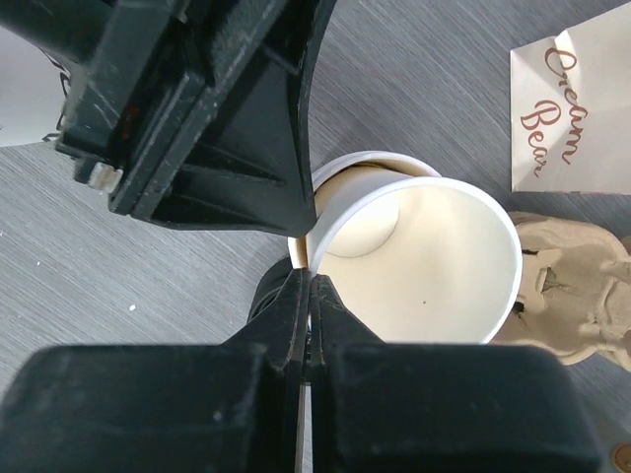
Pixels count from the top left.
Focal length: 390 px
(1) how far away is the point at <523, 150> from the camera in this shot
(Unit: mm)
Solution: The point at <523, 150> sits 304mm from the camera.
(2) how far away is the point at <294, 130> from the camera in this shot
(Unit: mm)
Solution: The point at <294, 130> sits 128mm from the camera.
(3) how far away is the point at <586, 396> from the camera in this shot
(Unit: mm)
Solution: The point at <586, 396> sits 367mm from the camera.
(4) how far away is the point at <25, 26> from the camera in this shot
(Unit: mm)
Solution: The point at <25, 26> sits 89mm from the camera.
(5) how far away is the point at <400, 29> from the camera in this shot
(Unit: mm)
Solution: The point at <400, 29> sits 291mm from the camera.
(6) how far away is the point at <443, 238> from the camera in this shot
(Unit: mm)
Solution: The point at <443, 238> sits 188mm from the camera.
